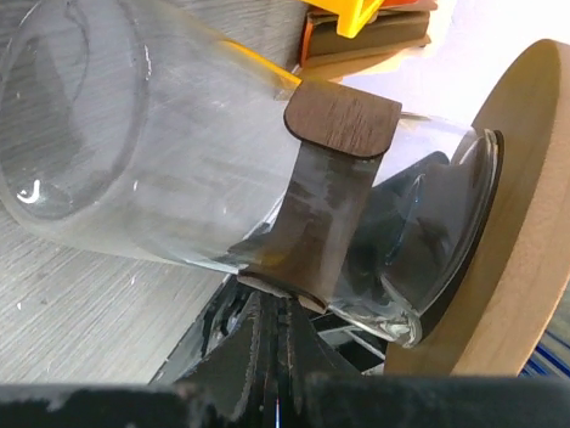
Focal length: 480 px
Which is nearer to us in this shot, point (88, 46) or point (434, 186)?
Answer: point (434, 186)
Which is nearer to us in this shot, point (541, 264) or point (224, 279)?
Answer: point (541, 264)
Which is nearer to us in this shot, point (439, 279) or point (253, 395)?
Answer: point (253, 395)
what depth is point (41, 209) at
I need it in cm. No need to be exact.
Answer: 16 cm
